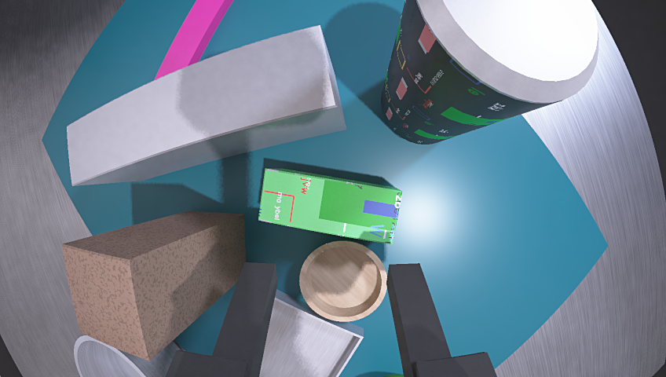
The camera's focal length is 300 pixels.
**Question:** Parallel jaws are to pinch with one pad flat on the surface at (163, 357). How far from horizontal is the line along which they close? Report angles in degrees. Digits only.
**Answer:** 10

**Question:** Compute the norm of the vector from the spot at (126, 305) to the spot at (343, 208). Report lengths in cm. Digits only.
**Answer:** 11.1

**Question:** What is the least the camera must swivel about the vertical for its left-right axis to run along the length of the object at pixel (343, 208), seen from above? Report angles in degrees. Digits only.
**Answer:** 9

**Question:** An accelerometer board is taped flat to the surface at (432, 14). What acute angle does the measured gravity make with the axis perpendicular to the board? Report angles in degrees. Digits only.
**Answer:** 45

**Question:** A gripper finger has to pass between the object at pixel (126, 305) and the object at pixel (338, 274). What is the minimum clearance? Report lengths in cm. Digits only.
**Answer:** 4.1

